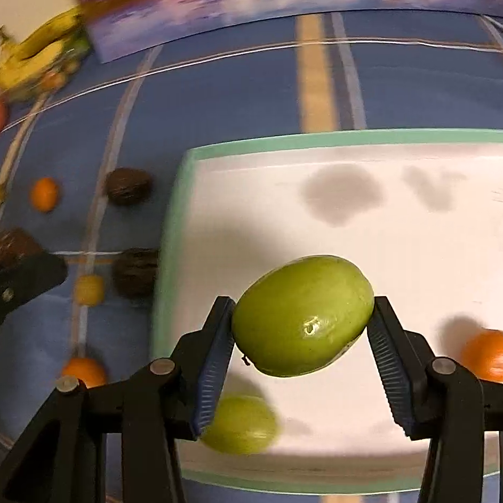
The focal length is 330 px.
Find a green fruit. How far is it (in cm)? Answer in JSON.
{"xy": [304, 312], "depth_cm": 9.1}
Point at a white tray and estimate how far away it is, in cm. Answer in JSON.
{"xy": [461, 225], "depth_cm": 21.3}
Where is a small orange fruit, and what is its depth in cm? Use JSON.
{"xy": [488, 356], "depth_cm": 15.0}
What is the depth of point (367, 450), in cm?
16.1
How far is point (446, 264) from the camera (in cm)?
20.3
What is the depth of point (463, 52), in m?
0.290
